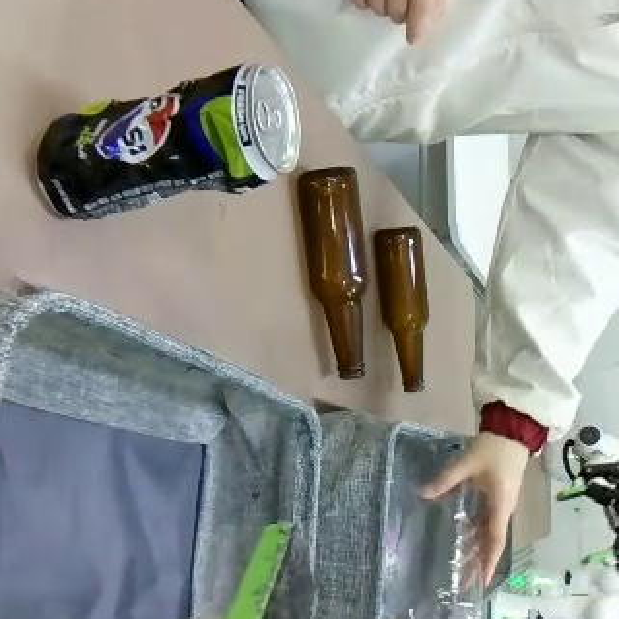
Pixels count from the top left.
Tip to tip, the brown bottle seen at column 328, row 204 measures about 19.0 centimetres.
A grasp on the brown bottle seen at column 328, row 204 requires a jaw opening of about 5.1 centimetres.
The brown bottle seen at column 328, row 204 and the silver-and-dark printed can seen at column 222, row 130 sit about 30.9 centimetres from each other.
